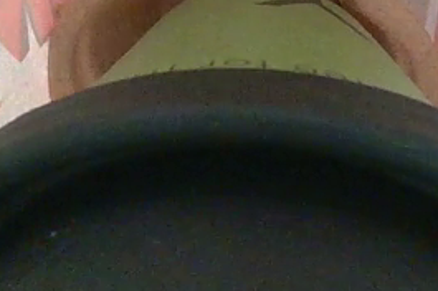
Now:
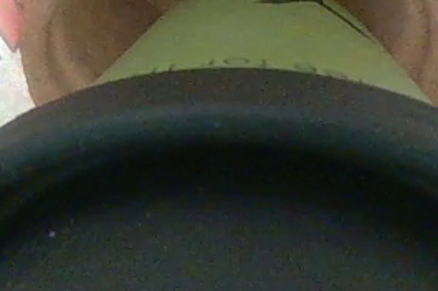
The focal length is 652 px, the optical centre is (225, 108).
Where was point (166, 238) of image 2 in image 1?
on the gripper
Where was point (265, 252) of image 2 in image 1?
on the gripper
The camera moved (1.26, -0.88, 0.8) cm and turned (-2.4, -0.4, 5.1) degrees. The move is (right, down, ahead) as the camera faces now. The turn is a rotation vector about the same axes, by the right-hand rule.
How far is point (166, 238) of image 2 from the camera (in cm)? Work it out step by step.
Match in image 1: it moves with the camera, so can't triangulate
Depth by eye ≈ 5.6 cm
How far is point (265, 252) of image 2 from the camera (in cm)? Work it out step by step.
Match in image 1: it moves with the camera, so can't triangulate
Depth by eye ≈ 5.4 cm
